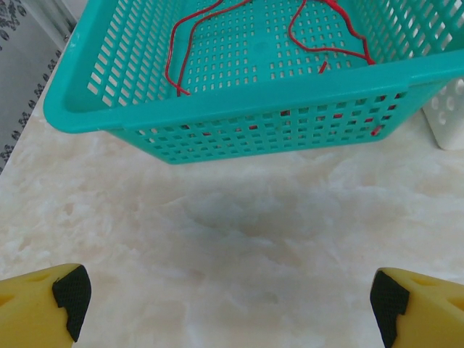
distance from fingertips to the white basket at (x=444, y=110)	7.7 inches.
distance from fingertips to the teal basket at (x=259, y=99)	3.3 inches.
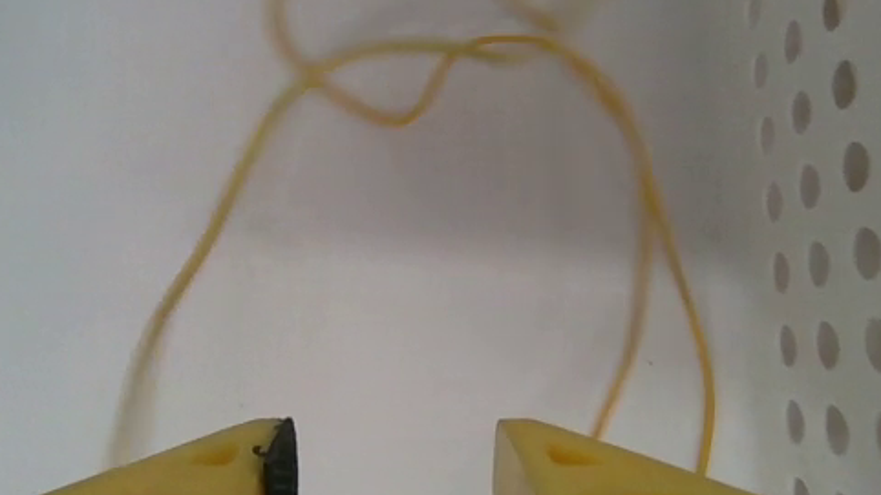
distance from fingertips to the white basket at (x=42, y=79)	6.0 inches.
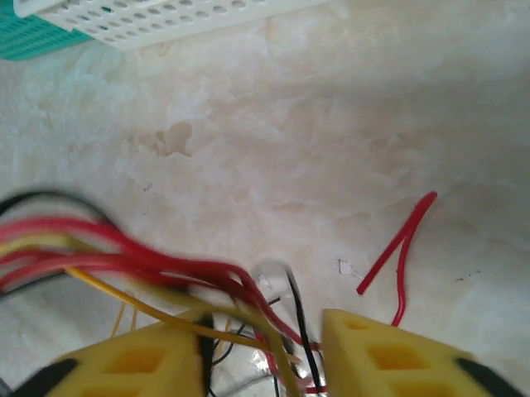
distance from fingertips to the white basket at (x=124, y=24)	9.6 inches.
